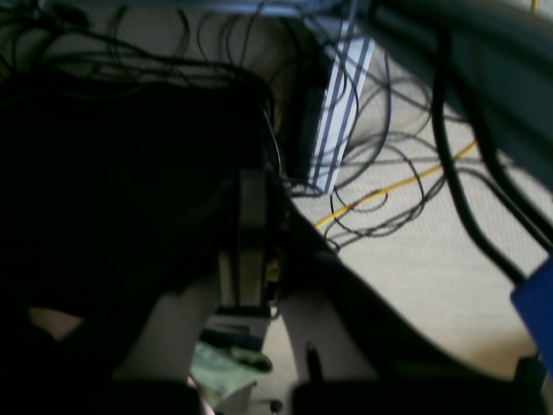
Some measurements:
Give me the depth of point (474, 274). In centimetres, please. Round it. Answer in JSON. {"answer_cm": 96}
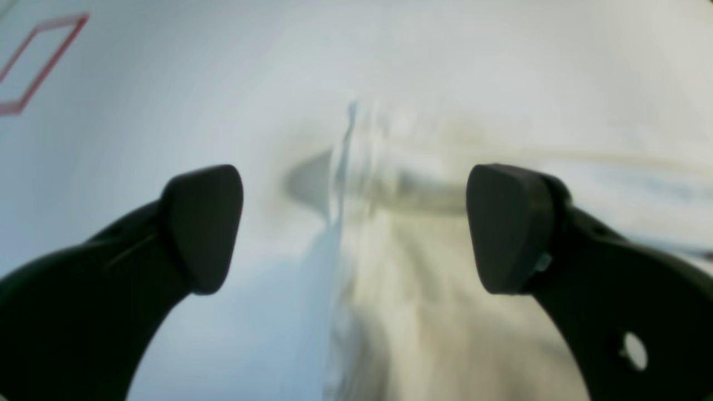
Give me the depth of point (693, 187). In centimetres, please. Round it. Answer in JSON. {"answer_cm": 19}
